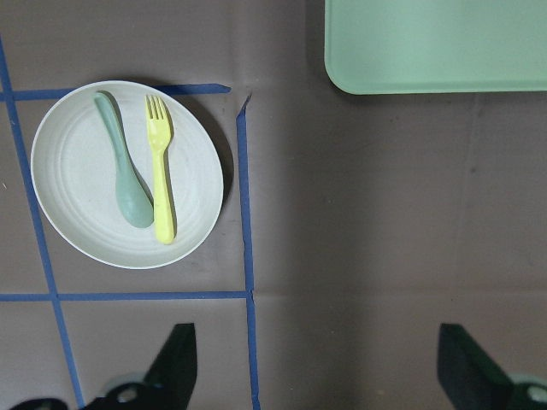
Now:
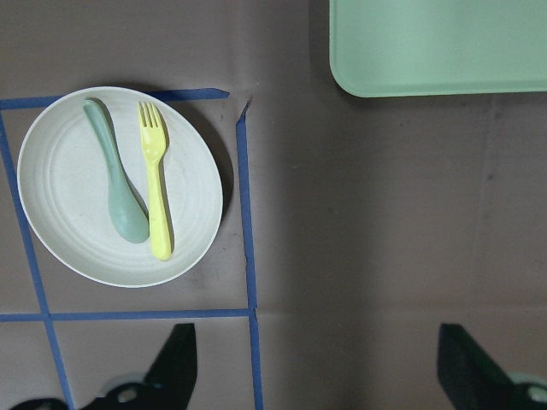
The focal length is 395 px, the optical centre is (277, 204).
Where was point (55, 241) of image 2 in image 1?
[64, 225]
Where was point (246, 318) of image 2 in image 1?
[243, 299]
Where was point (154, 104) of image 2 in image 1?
[160, 98]
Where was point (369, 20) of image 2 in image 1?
[362, 22]
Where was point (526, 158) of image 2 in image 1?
[506, 153]
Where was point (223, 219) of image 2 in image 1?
[223, 206]
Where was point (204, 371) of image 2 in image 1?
[203, 350]
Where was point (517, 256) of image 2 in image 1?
[497, 245]
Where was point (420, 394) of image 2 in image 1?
[406, 373]
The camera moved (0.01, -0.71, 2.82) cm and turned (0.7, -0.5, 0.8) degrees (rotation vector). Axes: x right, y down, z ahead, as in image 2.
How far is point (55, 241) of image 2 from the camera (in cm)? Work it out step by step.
In image 1: (64, 225)
Lens distortion: small
Corrected for the turn = (64, 225) rotated by (-0.7, 0.5, -0.8) degrees = (69, 233)
Parallax in x = 69 − 55 = 14 px
Pixels from centre = 69 − 277 = -208 px
Depth = (focal length × move right − pixels from centre × move ahead) ÷ parallax = (395 × 0.01 − (-208) × 2.82) ÷ 14 = (3.95 − (-586.56)) ÷ 14 = 590.51 ÷ 14 = 42.2 cm
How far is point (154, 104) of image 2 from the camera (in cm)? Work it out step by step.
In image 1: (160, 98)
Lens distortion: small
Corrected for the turn = (160, 98) rotated by (-0.7, 0.5, -0.8) degrees = (163, 105)
Parallax in x = 163 − 154 = 9 px, too small to triangulate
Estimated depth ≈ 36.7 cm
